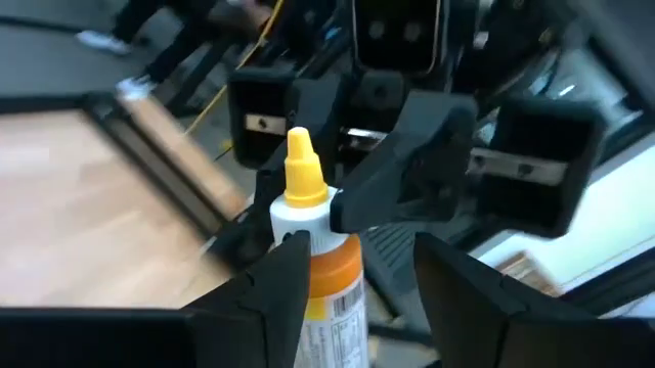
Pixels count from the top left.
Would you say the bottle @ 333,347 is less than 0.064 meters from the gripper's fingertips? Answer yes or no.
yes
